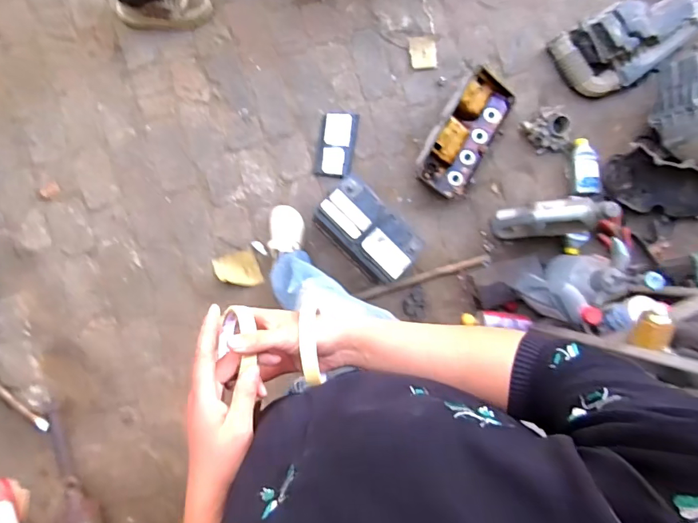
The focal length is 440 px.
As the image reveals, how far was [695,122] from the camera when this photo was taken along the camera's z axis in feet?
4.227

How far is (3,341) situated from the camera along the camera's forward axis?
1.271 m

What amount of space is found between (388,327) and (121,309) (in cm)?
116.2

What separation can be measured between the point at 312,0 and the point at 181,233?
0.857 m

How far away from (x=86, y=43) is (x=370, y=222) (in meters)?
1.041

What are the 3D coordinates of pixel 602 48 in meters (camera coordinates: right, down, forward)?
(0.768, -0.652, 1.369)

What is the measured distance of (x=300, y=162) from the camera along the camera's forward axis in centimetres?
138.6

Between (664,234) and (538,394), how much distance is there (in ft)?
4.442

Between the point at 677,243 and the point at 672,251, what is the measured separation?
2.8cm

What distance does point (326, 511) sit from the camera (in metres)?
0.256

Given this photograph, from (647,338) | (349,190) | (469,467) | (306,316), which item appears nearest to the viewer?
(469,467)

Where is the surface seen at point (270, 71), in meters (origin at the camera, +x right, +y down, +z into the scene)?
(-0.251, -0.607, 1.367)

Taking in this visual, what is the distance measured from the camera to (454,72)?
1.418 metres

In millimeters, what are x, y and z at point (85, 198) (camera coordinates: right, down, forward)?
(-813, -196, 1304)

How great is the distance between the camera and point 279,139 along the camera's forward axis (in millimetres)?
1364

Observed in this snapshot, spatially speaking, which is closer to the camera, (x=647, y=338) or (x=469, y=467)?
(x=469, y=467)

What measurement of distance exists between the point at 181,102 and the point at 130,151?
0.221 metres

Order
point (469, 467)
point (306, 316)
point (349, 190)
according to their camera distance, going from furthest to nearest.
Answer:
1. point (349, 190)
2. point (306, 316)
3. point (469, 467)

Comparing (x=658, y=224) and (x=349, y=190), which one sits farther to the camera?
(x=658, y=224)

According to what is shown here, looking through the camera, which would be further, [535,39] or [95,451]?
[535,39]

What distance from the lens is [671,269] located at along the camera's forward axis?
1.408 metres

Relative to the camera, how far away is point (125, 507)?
1.298 m

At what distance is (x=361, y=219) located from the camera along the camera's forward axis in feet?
3.995
